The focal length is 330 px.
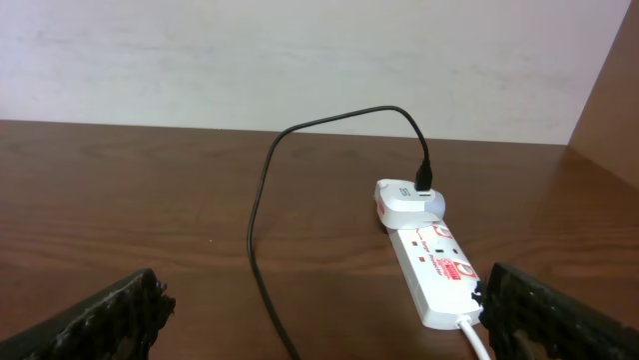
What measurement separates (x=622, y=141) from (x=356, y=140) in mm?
451

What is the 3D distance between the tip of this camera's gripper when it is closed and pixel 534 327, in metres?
0.05

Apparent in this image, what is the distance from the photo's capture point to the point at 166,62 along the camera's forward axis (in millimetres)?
530

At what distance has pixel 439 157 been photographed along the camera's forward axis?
1.858 ft

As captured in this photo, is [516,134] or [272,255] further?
[516,134]

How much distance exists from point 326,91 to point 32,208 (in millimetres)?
444

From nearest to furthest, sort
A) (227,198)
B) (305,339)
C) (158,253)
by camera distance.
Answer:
(305,339) → (158,253) → (227,198)

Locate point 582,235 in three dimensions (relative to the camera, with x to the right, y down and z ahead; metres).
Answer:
(0.333, 0.071, 0.402)

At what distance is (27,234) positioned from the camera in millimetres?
334

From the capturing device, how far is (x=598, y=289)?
32.7 cm

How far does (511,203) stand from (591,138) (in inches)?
12.08

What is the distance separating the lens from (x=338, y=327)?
26.6cm

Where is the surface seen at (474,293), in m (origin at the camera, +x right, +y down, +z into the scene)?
(0.136, 0.099, 0.277)

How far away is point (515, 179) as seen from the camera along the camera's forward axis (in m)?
0.52

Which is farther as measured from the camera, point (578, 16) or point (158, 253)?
point (578, 16)

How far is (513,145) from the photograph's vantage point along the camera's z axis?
632mm

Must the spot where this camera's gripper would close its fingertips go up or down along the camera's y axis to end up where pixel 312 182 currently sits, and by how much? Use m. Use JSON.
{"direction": "up", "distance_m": 0.029}

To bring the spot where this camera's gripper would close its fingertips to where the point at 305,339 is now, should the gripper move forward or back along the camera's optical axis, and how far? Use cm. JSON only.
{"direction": "forward", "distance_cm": 16.0}

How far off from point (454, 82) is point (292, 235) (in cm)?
42.5

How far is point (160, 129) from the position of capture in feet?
1.90

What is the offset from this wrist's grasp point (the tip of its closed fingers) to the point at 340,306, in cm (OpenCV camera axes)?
(2.2, 7.7, 18.9)

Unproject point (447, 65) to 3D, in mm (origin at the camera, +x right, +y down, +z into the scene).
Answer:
(230, -198, 565)

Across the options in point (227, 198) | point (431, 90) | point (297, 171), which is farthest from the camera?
point (431, 90)

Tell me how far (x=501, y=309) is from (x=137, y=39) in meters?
0.60

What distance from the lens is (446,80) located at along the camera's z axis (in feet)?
1.90

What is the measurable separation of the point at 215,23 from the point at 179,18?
5.5 centimetres

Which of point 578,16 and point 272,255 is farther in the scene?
point 578,16
